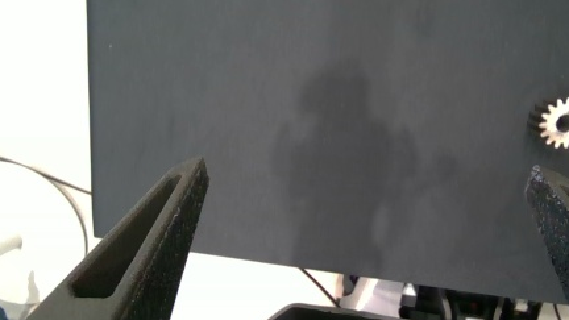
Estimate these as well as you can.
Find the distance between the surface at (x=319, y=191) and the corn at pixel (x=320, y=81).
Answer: I don't see any corn in this image.
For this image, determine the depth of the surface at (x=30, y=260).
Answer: Looks like 133.7 cm.
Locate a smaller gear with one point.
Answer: (x=564, y=123)
